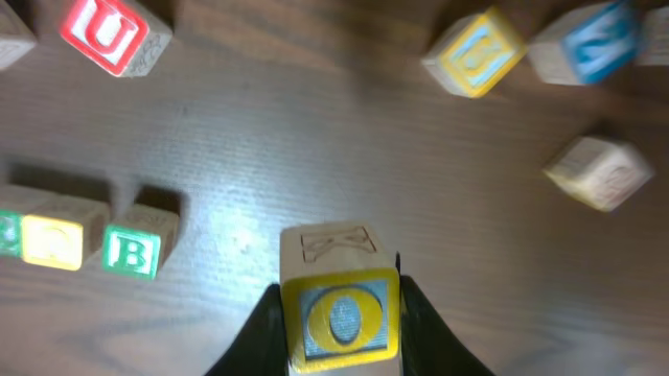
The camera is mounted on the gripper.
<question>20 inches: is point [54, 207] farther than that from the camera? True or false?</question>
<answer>false</answer>
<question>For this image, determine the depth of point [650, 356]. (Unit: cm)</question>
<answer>28.7 centimetres</answer>
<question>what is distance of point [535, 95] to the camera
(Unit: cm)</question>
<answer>20.6 centimetres</answer>
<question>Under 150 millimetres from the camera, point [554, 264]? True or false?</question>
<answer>false</answer>
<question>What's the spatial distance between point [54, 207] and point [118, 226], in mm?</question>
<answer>43 millimetres</answer>
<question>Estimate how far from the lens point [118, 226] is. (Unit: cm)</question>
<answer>18.9 centimetres</answer>
